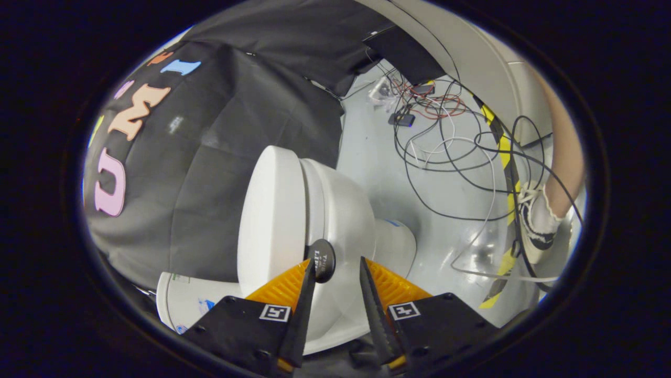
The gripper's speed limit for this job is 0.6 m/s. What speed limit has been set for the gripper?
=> 0.6 m/s
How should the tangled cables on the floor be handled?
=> Lift and untangle them gently, without yanking on their connections.
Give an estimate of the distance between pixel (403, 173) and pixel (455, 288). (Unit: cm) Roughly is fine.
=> About 42 centimetres.
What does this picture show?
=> It shows a robot-style gripper reaching towards a white object, with black sheeting on one side and loose cables on the floor on the other.
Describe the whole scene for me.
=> A two-fingered gripper with orange and black fingers is in front of a smooth white object with a small dark round piece near the fingertips. Black sheeting with colourful letters on it covers the left side. On the right, tangled cables lie on a grey floor beside yellow and black striped tape, and a person's leg and shoe are at the edge.
